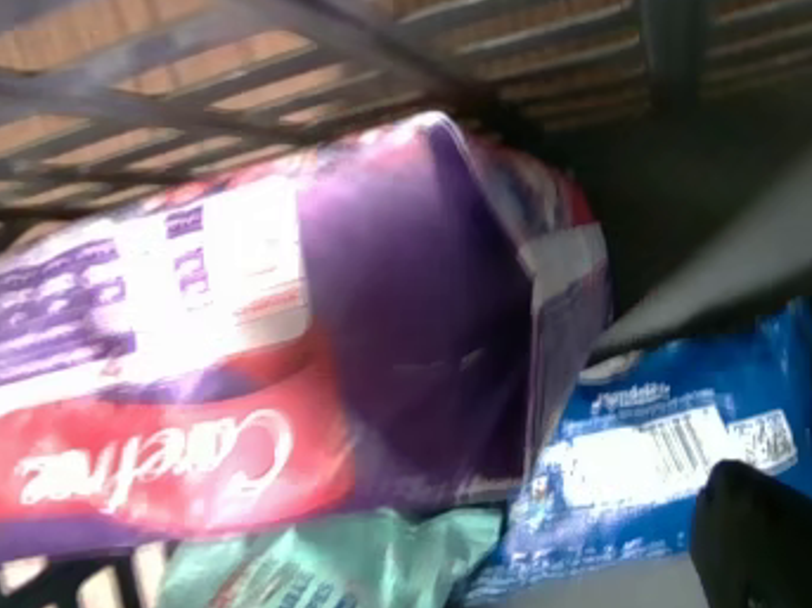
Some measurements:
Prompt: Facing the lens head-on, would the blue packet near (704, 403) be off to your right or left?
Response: left

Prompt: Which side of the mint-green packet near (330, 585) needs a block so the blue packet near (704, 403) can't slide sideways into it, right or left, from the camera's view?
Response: right

